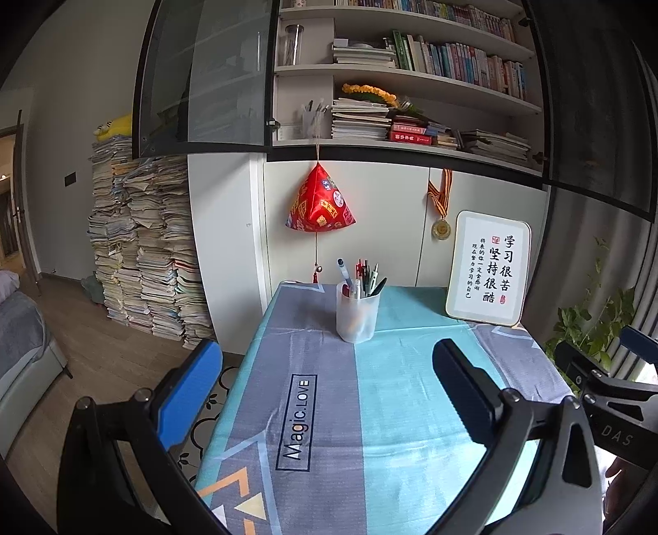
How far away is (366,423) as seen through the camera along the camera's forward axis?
0.931 feet

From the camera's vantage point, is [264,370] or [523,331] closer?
[264,370]

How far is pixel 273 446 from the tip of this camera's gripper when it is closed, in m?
0.224

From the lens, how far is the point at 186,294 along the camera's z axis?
38.93 inches

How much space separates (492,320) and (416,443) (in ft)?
1.142

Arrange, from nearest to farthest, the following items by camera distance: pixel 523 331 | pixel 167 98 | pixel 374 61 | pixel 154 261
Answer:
pixel 167 98
pixel 523 331
pixel 374 61
pixel 154 261

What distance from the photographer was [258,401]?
310mm

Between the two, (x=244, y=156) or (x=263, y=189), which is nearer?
(x=244, y=156)

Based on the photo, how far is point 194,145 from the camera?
1.251 feet

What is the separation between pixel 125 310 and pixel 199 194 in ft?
3.253

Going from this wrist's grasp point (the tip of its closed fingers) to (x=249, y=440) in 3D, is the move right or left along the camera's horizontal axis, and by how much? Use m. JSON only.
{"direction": "left", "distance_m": 0.100}

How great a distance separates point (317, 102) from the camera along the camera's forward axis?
0.710 metres

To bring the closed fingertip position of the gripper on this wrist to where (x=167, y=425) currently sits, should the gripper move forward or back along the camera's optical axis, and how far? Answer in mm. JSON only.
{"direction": "back", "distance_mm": 72}

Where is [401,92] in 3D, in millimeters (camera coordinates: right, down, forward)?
(282, -701, 800)

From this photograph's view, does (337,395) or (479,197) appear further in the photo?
(479,197)

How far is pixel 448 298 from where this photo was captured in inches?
19.83

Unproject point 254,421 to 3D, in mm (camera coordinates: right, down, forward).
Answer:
(-99, 200, 277)

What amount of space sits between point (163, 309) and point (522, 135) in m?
1.848

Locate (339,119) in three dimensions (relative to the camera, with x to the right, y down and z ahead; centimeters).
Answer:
(2.8, -47.5, 70.7)

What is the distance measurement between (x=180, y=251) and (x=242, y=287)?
0.342 m

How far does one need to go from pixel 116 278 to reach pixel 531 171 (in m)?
2.003

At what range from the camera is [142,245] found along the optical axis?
926 millimetres

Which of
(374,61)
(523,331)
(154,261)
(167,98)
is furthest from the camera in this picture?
(154,261)

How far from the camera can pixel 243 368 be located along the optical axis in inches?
14.39

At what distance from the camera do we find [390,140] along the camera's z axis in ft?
2.281

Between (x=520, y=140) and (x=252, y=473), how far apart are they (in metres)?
1.236

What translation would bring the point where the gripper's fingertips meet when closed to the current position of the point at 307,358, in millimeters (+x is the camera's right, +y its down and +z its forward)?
(-38, 114, 268)
